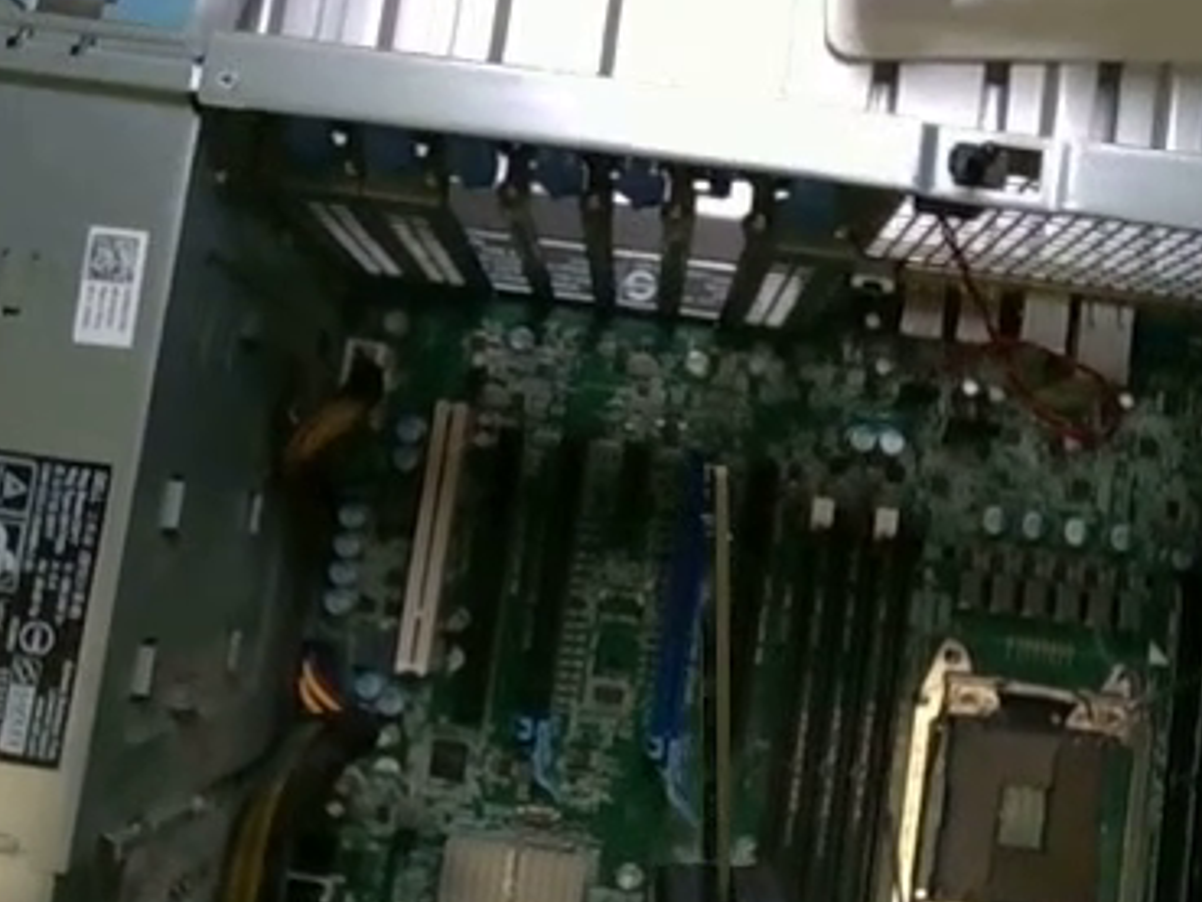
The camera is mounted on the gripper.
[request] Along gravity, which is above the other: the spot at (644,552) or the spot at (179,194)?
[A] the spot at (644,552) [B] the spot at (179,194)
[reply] B
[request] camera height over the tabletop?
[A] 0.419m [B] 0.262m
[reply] A
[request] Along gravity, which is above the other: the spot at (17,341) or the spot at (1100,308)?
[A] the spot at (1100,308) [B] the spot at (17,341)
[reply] B
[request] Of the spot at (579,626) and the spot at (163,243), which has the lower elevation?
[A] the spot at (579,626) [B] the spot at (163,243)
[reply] A
